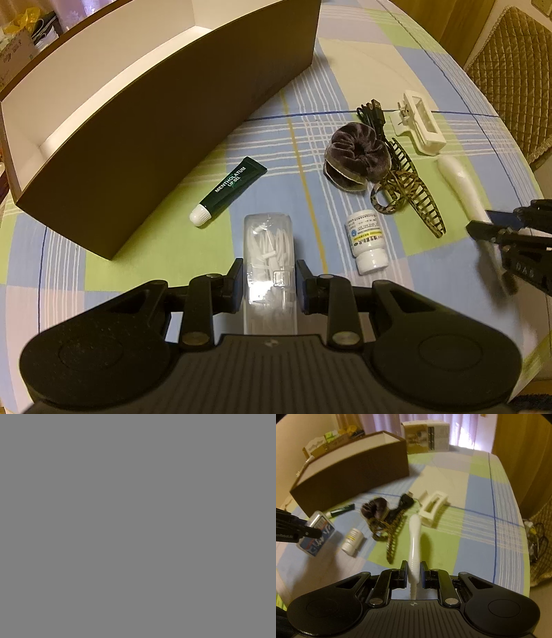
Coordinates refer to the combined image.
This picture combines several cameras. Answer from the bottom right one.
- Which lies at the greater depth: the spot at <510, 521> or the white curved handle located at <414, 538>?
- the spot at <510, 521>
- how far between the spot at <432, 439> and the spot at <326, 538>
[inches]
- around 19.8 inches
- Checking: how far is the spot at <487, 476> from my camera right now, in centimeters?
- around 34.4 centimeters
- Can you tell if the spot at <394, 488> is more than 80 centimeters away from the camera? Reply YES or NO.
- NO
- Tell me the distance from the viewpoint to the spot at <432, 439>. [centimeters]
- around 41.0 centimeters
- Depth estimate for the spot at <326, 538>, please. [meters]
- around 0.223 meters
